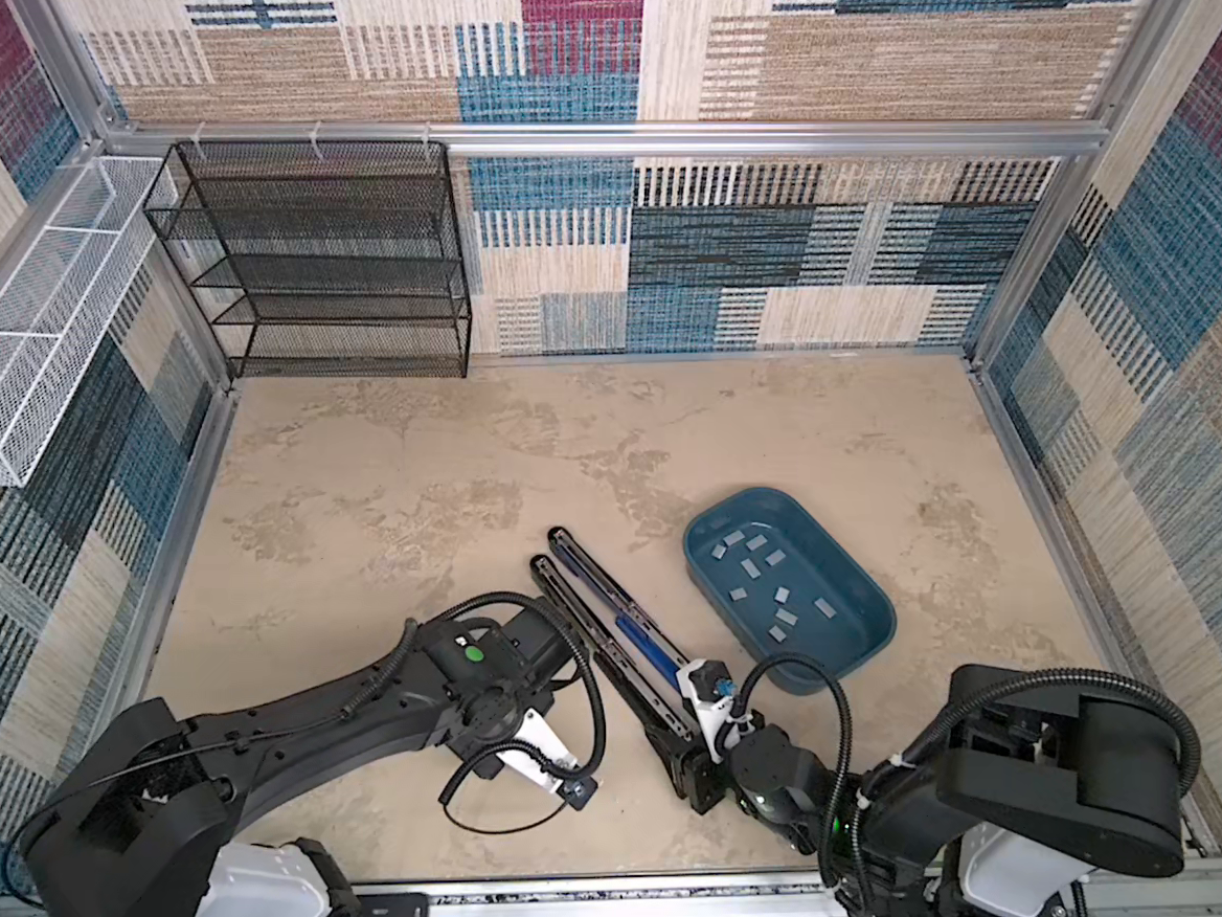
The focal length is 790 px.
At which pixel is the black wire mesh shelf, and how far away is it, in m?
(308, 259), 1.123 m
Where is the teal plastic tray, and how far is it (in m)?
(779, 575), 0.993 m
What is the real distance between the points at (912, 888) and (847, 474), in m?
0.516
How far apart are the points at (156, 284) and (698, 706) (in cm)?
90.1
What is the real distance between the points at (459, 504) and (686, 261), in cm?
47.2
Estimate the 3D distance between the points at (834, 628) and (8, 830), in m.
0.905
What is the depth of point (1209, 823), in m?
0.850
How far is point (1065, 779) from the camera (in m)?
0.465
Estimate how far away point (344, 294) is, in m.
1.167
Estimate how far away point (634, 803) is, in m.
0.827
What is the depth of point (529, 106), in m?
0.957
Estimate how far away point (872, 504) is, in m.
1.057
